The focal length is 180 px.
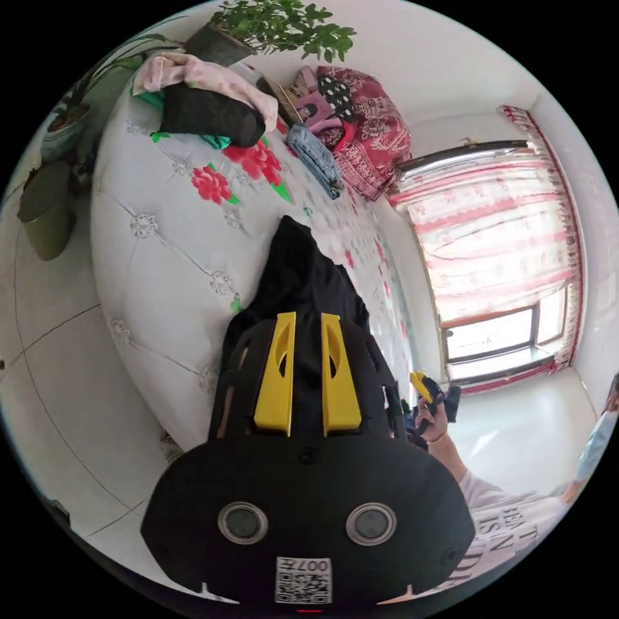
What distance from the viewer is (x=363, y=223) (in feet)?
3.602

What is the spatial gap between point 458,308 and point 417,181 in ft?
4.527

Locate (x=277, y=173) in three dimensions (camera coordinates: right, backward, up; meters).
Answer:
(-0.087, -0.366, 0.353)

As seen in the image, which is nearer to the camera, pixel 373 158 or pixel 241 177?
pixel 241 177

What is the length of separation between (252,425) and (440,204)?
76.00 inches

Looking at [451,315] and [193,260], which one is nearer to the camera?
[193,260]

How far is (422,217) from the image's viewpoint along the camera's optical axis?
1.349 m

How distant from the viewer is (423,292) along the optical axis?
5.422 ft

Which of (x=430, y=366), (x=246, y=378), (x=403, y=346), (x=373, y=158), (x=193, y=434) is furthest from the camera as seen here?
(x=430, y=366)

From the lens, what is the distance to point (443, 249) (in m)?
1.378

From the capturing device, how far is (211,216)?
20.5 cm

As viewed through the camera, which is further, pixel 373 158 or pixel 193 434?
pixel 373 158

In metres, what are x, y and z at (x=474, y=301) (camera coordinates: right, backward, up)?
(1.744, -1.470, 0.140)

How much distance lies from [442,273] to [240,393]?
1978 millimetres

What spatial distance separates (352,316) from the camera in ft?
1.697

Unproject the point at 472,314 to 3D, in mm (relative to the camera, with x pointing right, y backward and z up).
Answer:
(1852, -1596, 2)

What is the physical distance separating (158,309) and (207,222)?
13.3 centimetres

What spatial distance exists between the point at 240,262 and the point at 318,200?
0.452 meters

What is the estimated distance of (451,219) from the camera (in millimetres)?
1214

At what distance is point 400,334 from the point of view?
1341mm

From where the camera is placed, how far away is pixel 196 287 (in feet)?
0.572

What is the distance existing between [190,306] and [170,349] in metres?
0.049

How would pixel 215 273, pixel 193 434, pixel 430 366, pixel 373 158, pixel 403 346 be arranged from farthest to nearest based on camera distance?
pixel 430 366, pixel 403 346, pixel 373 158, pixel 215 273, pixel 193 434
